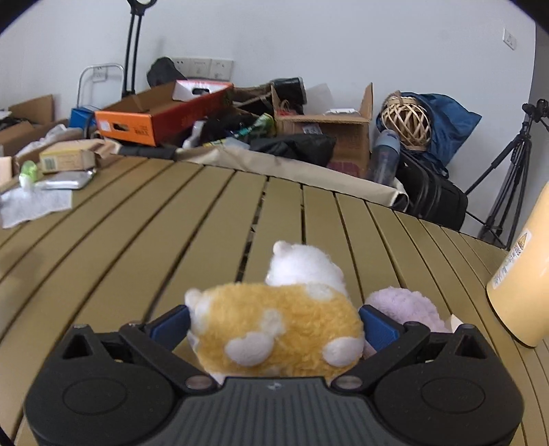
dist the lilac plush at (404, 305) to the table at (137, 241)	0.252 m
Euclidean distance the wicker ball at (407, 123) to the white plush at (305, 267)	0.819 m
distance from camera to the lilac plush at (404, 305)	0.165 m
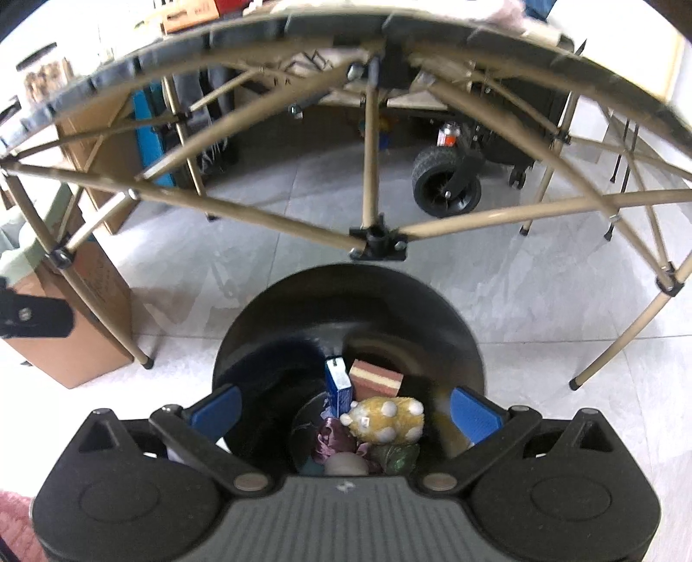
dist the blue carton at (337, 384) to the black round bin at (355, 302)	0.119 m
Euclidean distance the striped sponge block at (375, 378) to the black-wheeled cart at (447, 185)	0.493 m
distance from camera to the black round bin at (355, 302)	0.347 m
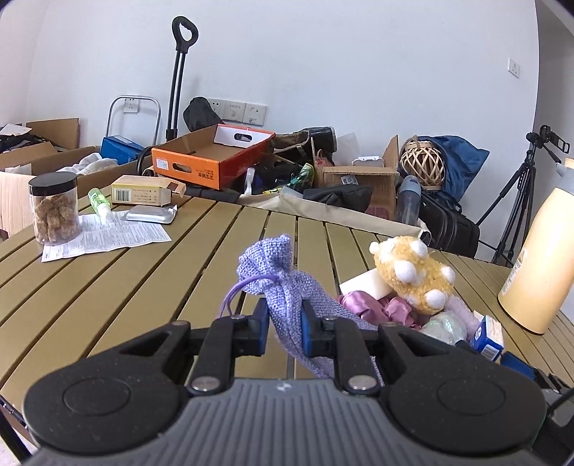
dist the foil pack at (149, 215) to the carton at (488, 337)	0.503 m
Euclidean distance point (450, 436) to the lilac woven drawstring pouch at (287, 287)	0.108 m
distance from camera to the lilac woven drawstring pouch at (287, 287)	0.137 m
